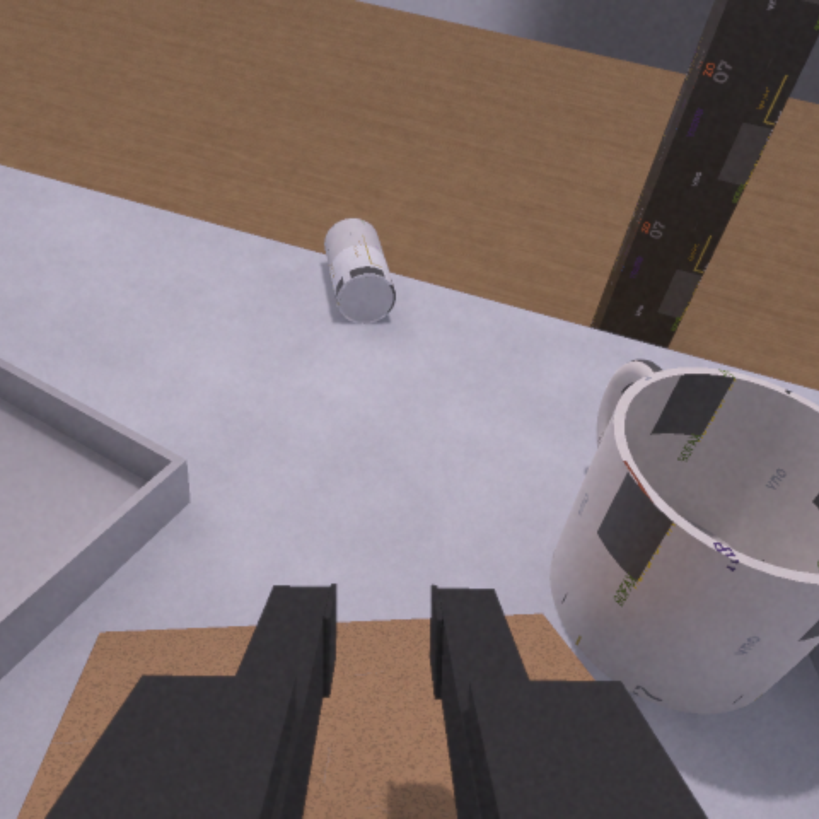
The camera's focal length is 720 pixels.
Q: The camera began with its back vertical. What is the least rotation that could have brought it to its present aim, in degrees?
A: 42
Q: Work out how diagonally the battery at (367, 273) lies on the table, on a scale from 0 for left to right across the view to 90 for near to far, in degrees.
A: 79
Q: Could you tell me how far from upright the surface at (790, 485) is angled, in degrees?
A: 0
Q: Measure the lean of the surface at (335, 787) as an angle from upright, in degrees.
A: 59
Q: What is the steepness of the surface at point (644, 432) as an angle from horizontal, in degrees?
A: 90
